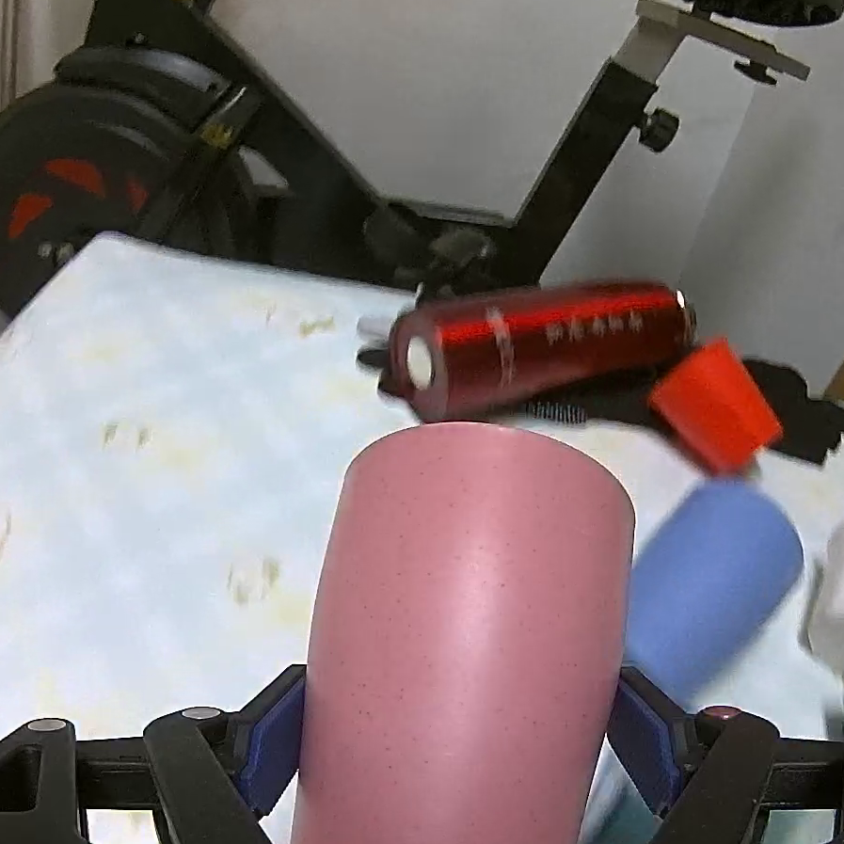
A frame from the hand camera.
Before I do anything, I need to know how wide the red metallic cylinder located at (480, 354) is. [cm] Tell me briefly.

5.6 cm

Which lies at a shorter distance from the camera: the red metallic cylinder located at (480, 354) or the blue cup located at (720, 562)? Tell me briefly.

The blue cup.

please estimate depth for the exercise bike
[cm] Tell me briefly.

I'd estimate 60.5 cm.

